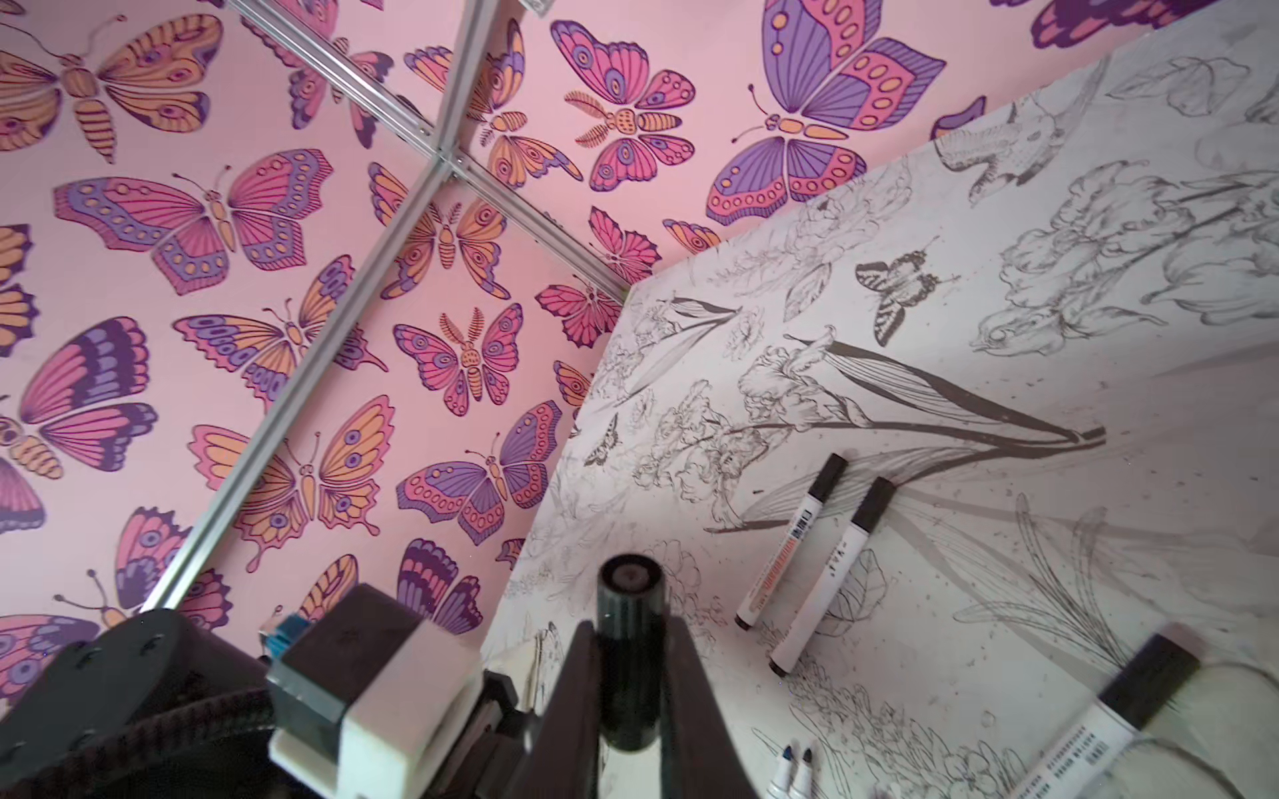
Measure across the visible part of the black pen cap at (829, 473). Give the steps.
True span ≈ 3.4 cm
Endpoints: (815, 498), (840, 456)
Span in pixels = sqrt((840 - 815)^2 + (498 - 456)^2) = 49 px
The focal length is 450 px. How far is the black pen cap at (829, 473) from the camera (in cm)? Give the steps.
Distance = focal length * true span / span in pixels = 450 * 3.4 / 49 = 31.2 cm
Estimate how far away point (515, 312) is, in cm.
80.7
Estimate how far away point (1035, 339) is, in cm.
26.8
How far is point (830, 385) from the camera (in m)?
0.375
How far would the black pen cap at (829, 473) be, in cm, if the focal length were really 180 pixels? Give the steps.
Distance = focal length * true span / span in pixels = 180 * 3.4 / 49 = 12.5 cm
